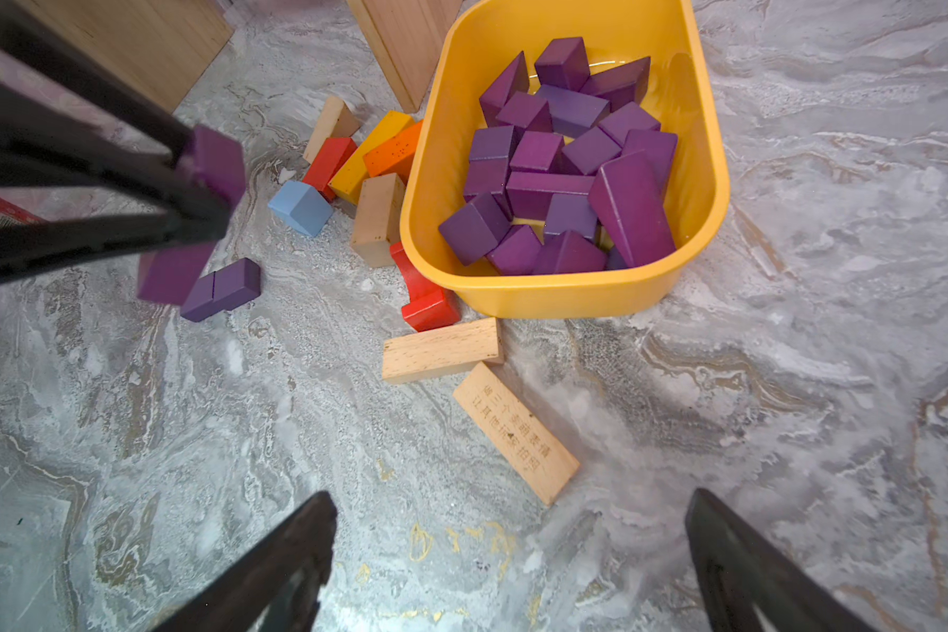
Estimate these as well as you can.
[request] In the camera's view, which way, right or left, should the tan block near x=375, y=228 be pushed to move it toward the gripper?
[reply] right
[request] If this photo were flipped vertically, top to bottom, would the purple brick near x=626, y=202 be on the left or right side of the tan block near x=375, y=228?
[reply] right
[request] To shift the view from the purple cube near x=474, y=228 toward the purple brick near x=626, y=202, should the camera pan left or right?
[reply] right
